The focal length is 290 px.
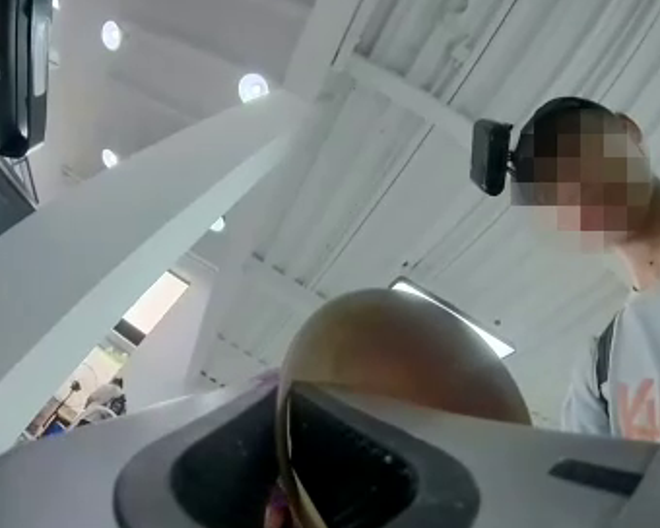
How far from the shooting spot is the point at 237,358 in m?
4.161

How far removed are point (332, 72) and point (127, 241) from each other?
142.6cm

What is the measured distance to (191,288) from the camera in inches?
225.06

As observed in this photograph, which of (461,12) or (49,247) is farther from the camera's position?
(461,12)

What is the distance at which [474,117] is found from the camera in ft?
5.086

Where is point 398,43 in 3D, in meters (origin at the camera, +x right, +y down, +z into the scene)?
(0.425, -1.219, 1.396)

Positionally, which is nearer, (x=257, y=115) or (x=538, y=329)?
(x=257, y=115)

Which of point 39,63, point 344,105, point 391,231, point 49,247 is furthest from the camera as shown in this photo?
point 391,231

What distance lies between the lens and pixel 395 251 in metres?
2.303

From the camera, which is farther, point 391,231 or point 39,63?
point 391,231

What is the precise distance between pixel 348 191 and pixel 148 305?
4979 mm

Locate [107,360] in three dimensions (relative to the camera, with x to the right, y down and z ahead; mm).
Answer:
(-3824, 1791, 4194)

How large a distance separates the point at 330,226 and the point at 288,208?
0.370 m

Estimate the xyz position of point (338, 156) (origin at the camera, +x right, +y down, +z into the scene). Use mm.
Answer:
(71, -731, 1923)

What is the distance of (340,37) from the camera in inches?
48.52

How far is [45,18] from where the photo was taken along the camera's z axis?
0.680 feet

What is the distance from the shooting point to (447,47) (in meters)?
1.344

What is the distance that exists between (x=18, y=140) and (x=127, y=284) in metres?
0.368

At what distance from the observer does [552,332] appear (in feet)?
7.893

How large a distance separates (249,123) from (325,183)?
3.579 feet

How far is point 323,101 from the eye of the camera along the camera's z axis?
1.624 meters

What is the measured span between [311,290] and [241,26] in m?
3.025

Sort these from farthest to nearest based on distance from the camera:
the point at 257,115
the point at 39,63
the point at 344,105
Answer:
the point at 344,105 → the point at 257,115 → the point at 39,63
